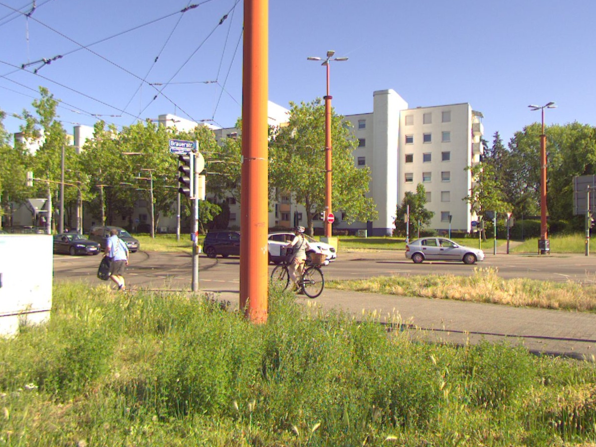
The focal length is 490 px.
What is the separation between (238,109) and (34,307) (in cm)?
415

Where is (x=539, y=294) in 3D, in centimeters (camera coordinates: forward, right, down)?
(1077, 519, 147)

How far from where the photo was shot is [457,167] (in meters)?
70.7

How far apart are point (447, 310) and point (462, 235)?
180 feet

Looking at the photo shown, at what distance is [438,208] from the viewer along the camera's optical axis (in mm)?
71941

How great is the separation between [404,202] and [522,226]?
17409 millimetres

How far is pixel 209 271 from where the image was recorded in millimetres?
18500

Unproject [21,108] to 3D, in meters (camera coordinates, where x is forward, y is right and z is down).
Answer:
(43.95, -25.23, -10.12)

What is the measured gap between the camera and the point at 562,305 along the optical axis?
10.3 meters

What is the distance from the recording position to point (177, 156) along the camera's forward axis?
495 inches

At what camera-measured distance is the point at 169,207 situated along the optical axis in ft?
245

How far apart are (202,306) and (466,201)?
6860 cm

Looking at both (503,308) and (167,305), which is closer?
(167,305)

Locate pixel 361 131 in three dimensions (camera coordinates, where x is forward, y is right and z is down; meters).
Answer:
(76.91, 9.83, -13.81)

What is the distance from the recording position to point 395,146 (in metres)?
74.3

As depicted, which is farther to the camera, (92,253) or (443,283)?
(92,253)

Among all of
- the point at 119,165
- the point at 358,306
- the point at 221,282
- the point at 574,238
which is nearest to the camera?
the point at 358,306

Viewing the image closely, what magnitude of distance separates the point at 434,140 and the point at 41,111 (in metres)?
51.7

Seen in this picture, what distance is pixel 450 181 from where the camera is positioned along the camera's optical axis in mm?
71037

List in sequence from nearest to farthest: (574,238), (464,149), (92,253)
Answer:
1. (92,253)
2. (574,238)
3. (464,149)

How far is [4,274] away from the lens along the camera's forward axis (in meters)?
6.67

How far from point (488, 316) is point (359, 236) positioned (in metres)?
54.9
